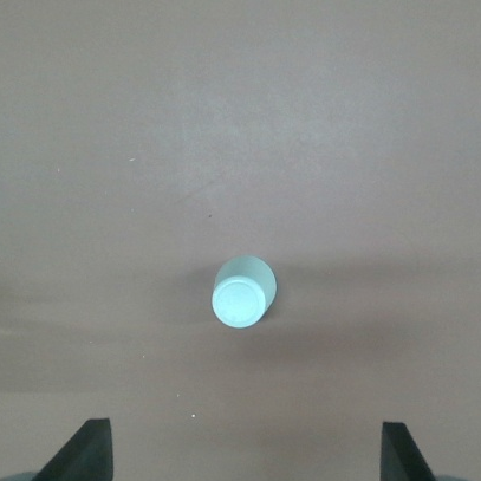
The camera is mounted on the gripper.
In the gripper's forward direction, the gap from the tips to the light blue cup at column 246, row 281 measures 30 centimetres.
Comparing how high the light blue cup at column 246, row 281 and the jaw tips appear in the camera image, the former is higher.
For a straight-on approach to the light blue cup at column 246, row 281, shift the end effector 2 centimetres to the left and 1 centimetre up.
